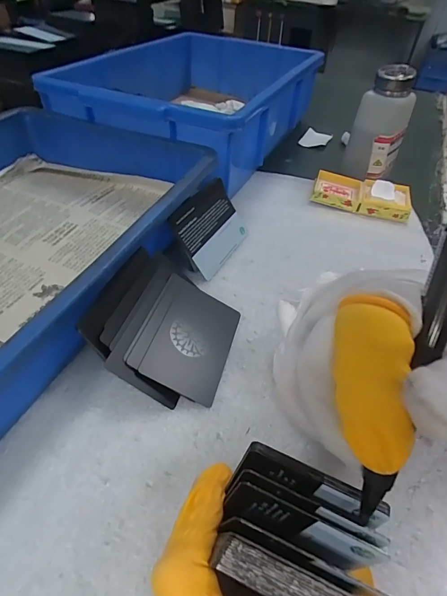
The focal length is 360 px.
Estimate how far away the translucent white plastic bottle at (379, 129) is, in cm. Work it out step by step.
Endpoints: (401, 63), (361, 180)
Real size ≈ 14.9 cm
Size in pixels = √((401 - 361)² + (180 - 63)²) = 124 px
Depth = focal length · real size / size in pixels = 360 · 14.9 / 124 = 43.3 cm
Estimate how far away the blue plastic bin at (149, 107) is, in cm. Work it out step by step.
Endpoints: (33, 75), (249, 179)
Real size ≈ 33.7 cm
Size in pixels = √((249 - 33)² + (179 - 75)²) = 240 px
Depth = focal length · real size / size in pixels = 360 · 33.7 / 240 = 50.6 cm
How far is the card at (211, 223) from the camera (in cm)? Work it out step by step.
Endpoints: (189, 197), (226, 261)
Real size ≈ 6.8 cm
Size in pixels = √((226 - 189)² + (261 - 197)²) = 74 px
Depth = focal length · real size / size in pixels = 360 · 6.8 / 74 = 33.1 cm
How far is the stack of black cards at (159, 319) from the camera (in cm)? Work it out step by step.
Endpoints: (86, 311), (212, 405)
Real size ≈ 11.3 cm
Size in pixels = √((212 - 86)² + (405 - 311)²) = 157 px
Depth = focal length · real size / size in pixels = 360 · 11.3 / 157 = 25.9 cm
